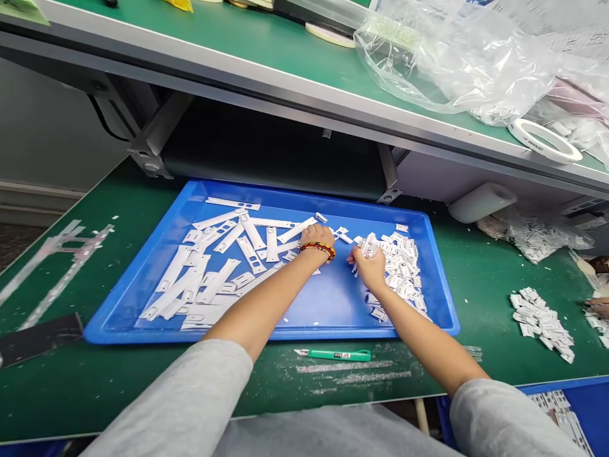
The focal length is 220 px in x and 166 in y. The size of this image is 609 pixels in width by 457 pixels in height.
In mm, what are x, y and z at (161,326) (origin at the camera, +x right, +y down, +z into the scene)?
(-213, 200, 400)

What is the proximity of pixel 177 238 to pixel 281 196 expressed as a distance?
0.243m

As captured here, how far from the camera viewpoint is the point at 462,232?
648mm

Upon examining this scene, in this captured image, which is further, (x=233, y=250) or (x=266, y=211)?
(x=266, y=211)

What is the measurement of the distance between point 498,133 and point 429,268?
1.297 ft

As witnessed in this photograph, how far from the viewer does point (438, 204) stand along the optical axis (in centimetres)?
70.3

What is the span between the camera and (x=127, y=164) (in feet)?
1.853

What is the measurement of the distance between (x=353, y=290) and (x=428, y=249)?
0.235m

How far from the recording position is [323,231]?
479 mm

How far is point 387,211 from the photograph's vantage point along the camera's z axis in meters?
0.572

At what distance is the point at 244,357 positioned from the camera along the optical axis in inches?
8.70

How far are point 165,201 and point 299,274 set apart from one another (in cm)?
38.5

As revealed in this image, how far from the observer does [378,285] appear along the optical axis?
38.3 cm

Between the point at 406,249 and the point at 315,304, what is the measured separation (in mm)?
283

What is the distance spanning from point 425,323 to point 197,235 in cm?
47.0

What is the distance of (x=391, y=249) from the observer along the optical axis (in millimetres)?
525

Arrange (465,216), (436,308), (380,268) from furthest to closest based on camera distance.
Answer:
(465,216), (436,308), (380,268)

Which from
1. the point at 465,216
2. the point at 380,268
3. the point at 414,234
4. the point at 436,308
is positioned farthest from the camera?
the point at 465,216

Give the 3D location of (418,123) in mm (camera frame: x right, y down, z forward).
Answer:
(120, -148, 208)

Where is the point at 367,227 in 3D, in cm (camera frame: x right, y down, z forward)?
(17.2, -0.4, 56.4)

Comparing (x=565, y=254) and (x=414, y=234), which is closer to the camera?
(x=414, y=234)

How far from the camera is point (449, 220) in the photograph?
67.4 centimetres

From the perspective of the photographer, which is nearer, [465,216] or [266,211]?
[266,211]
